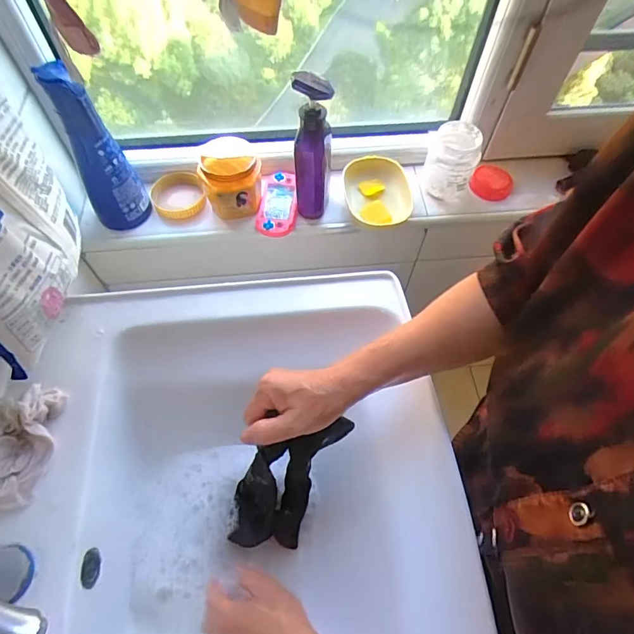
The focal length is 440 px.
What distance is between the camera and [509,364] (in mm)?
339

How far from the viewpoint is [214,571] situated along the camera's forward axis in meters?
0.495

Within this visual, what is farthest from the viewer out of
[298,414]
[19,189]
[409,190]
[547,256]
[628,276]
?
[409,190]

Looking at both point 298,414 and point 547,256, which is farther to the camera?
point 298,414

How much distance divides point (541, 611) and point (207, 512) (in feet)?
1.210

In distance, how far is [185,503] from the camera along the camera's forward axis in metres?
0.521

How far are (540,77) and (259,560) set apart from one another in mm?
790

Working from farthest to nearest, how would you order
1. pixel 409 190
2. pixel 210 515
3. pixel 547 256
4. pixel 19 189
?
pixel 409 190
pixel 210 515
pixel 19 189
pixel 547 256

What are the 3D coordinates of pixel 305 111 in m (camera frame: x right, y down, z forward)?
(-0.015, -0.280, 0.603)

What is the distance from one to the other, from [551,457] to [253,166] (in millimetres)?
572

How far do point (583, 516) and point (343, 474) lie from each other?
312 millimetres

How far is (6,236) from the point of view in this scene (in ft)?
1.406

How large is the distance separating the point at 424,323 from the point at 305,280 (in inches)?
7.06

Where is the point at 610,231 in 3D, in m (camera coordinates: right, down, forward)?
(0.169, -0.049, 0.254)

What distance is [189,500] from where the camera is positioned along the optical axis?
1.713ft

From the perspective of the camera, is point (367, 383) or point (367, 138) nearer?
point (367, 383)

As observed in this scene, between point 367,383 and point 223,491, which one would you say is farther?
point 223,491

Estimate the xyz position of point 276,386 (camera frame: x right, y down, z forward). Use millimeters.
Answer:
(-38, 65, 411)

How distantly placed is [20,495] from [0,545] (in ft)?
0.140

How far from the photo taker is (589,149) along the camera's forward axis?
2.713 ft

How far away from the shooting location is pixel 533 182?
87.0 centimetres

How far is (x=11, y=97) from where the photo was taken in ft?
2.063

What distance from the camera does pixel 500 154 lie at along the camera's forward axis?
81.0 cm
